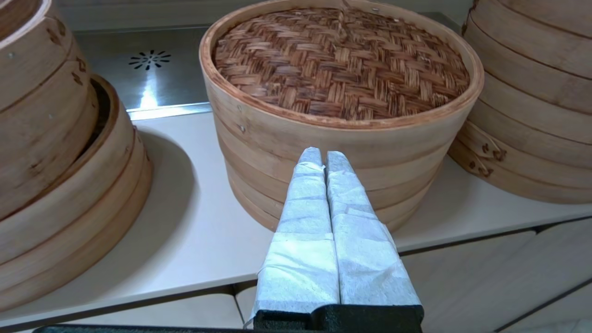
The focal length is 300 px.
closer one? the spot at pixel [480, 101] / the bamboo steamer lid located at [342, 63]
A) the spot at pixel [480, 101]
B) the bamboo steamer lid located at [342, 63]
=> B
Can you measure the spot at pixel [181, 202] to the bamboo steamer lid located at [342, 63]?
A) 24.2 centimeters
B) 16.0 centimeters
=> A
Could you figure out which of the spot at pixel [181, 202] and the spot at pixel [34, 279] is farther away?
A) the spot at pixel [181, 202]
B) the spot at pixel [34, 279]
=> A
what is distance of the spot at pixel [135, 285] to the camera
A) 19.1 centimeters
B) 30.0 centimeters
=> B
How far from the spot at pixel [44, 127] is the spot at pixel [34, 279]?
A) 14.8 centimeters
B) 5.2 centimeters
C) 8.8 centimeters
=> A
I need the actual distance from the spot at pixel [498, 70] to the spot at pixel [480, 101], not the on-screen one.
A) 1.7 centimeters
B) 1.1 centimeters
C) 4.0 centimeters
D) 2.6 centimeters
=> C
